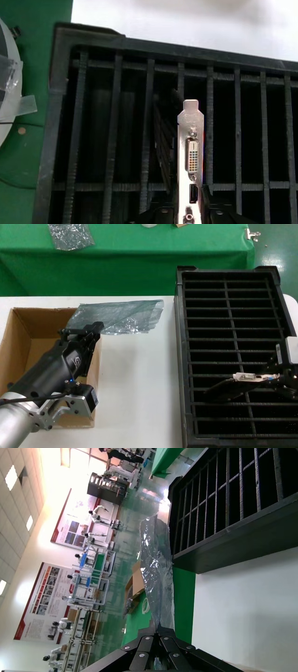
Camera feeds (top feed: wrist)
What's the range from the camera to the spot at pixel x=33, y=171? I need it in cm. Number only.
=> 106.7
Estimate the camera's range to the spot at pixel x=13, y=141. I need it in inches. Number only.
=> 42.0
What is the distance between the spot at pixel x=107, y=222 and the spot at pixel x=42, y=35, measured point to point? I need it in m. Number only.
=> 1.011
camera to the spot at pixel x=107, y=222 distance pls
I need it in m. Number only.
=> 0.299
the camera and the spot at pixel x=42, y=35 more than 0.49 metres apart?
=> Yes
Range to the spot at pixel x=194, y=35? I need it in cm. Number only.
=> 48.2
